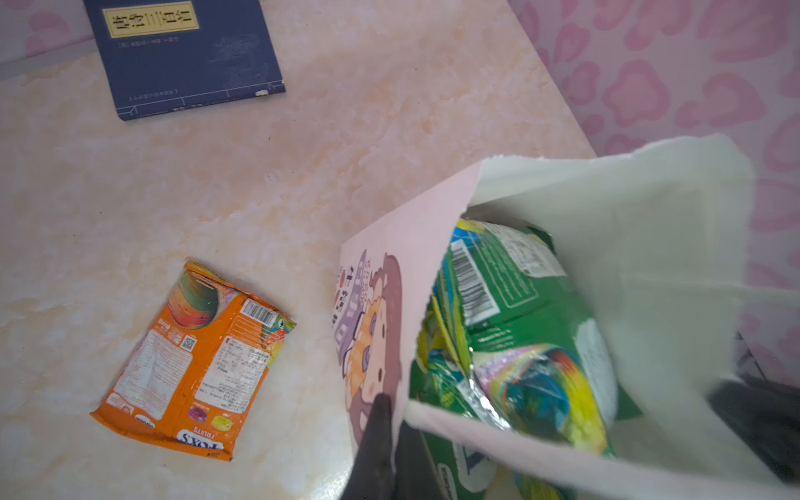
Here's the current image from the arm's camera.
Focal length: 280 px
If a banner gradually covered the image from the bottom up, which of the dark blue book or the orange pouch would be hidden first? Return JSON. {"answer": "the orange pouch"}
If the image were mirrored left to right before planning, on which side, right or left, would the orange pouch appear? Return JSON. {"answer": "right"}
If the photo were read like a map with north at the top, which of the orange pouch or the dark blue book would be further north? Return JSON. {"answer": "the dark blue book"}
